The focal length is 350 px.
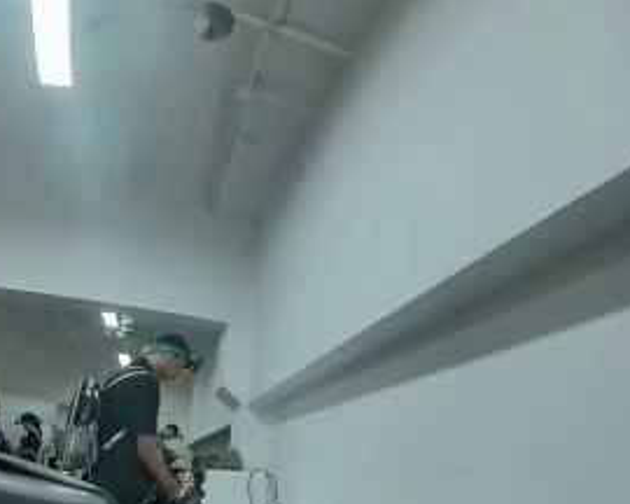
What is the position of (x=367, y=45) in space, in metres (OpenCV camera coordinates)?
(0.258, -1.052, 1.790)

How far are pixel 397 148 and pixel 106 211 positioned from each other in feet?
7.655

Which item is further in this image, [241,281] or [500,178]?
[241,281]

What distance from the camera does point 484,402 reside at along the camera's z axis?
73.9cm

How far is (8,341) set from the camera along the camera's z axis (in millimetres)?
3845

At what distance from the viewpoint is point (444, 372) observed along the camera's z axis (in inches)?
35.34

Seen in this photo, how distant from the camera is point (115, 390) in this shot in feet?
4.360

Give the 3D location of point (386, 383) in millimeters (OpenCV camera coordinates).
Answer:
(247, 436, 1124)

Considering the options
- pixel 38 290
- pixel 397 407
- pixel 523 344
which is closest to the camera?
pixel 523 344

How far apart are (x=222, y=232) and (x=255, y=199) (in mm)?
378

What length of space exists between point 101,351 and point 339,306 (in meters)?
4.486

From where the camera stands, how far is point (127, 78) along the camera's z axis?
2135 mm

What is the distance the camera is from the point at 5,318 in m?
3.980

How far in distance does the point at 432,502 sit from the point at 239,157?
2427 mm

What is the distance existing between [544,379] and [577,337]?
0.360 feet

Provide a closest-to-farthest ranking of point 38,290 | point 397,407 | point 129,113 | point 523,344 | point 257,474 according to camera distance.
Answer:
point 523,344 < point 397,407 < point 257,474 < point 38,290 < point 129,113

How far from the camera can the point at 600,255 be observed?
2.000 feet

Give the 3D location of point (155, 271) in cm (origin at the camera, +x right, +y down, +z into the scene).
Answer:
(-117.9, 10.2, 252.0)

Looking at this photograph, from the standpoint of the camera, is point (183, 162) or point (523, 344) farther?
point (183, 162)

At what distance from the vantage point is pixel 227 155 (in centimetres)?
254.5

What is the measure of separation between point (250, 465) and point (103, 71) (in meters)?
2.723

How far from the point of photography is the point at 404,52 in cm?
136.1
